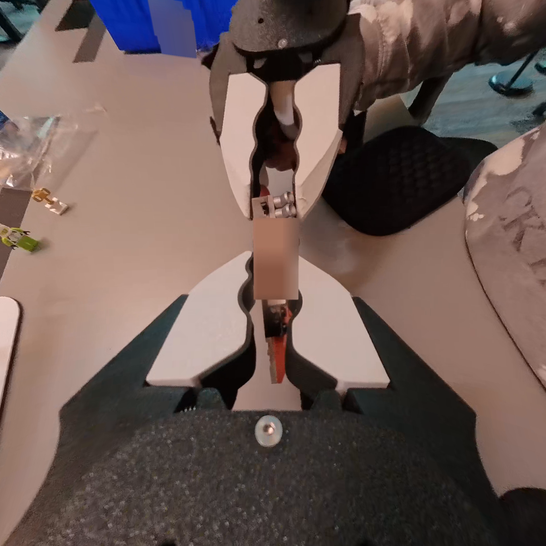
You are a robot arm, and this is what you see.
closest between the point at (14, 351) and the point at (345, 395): The point at (345, 395).
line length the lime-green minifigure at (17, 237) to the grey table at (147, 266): 154 millimetres.
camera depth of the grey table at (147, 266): 270 millimetres.
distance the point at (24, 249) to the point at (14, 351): 129 millimetres.
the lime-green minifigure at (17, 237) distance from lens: 268 millimetres.
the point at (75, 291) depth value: 259 millimetres.
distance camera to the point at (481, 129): 1388 millimetres.
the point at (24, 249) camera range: 285 millimetres.
